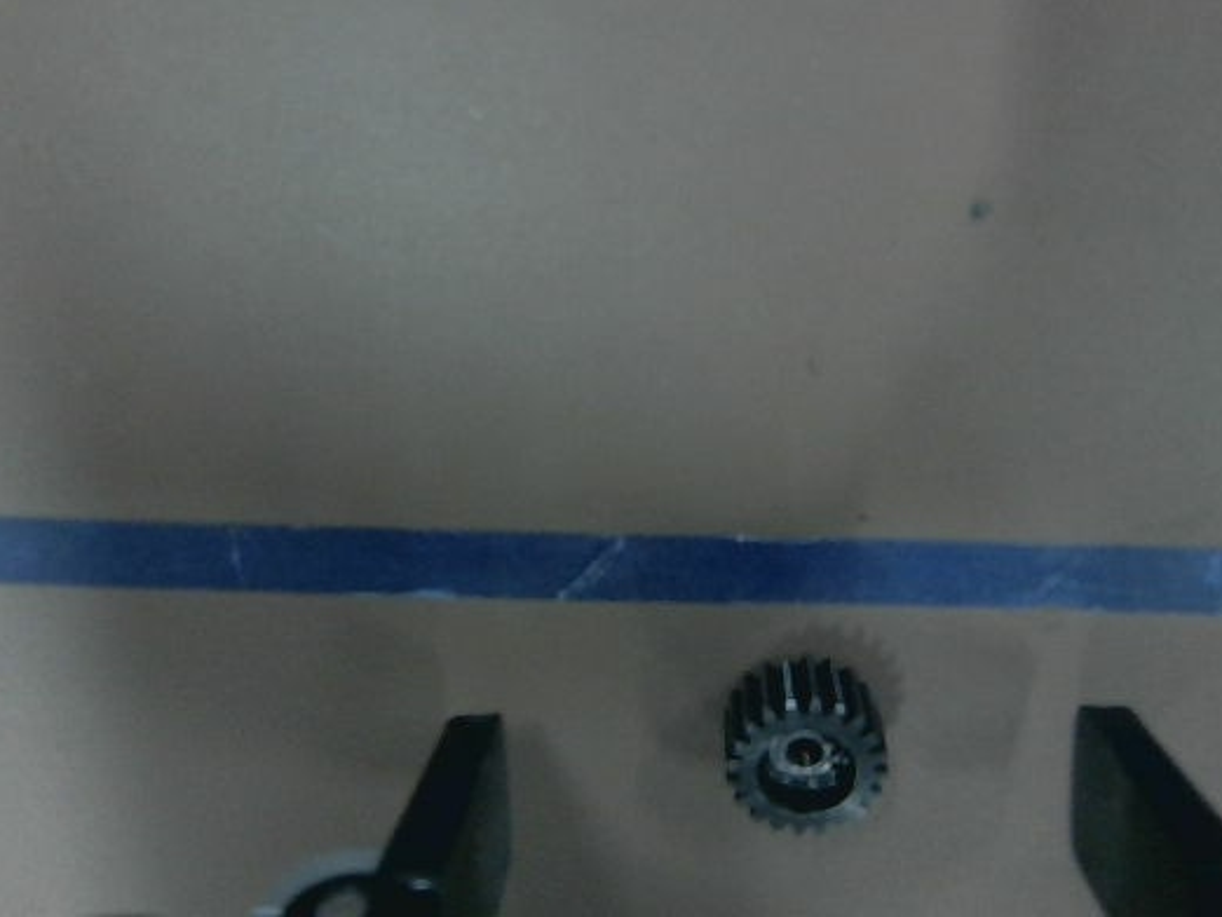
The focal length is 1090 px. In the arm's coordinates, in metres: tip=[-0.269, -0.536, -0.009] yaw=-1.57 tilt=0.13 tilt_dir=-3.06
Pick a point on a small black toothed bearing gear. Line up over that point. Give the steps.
Small black toothed bearing gear: pixel (805, 746)
Spot straight below the gripper: (785, 748)
Error right in the picture ~ 0.002 m
Error up in the picture ~ 0.007 m
Picture right, in the arm's axes = (cos(yaw), sin(yaw)) = (cos(-1.57), sin(-1.57)) = (0.001, -1.000)
Picture up, in the arm's axes = (-sin(yaw), cos(yaw)) = (1.000, 0.001)
Move = error right * picture right + error up * picture up = 0.002 * (0.001, -1.000) + 0.007 * (1.000, 0.001) = (0.007, -0.002) m
Goal = tip + move = (-0.269, -0.536) + (0.007, -0.002) = (-0.262, -0.538) m
Length of the move = sqrt(0.007**2 + (-0.002)**2) = 0.007 m
Lined up before the move (within 0.02 m)? 0.007 < 0.02, so yes
